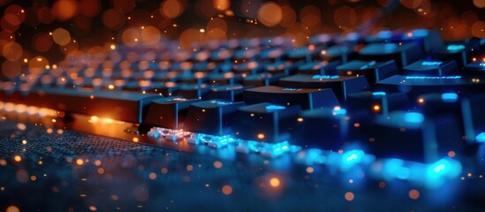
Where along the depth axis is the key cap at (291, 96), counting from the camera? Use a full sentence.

The key cap at (291, 96) lies at roughly 24.5 centimetres from the camera.

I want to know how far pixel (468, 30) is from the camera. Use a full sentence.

From the lens, pixel (468, 30) is about 27.0 centimetres away.

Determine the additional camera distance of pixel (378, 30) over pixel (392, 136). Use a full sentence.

Pixel (378, 30) is more remote from the camera than pixel (392, 136) by 10.5 centimetres.

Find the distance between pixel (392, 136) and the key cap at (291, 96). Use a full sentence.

The distance separating pixel (392, 136) and the key cap at (291, 96) is roughly 5.6 centimetres.

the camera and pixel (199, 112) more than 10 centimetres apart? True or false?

true

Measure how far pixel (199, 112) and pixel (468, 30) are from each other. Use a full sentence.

A string stretched from pixel (199, 112) to pixel (468, 30) would measure 11.9 centimetres.

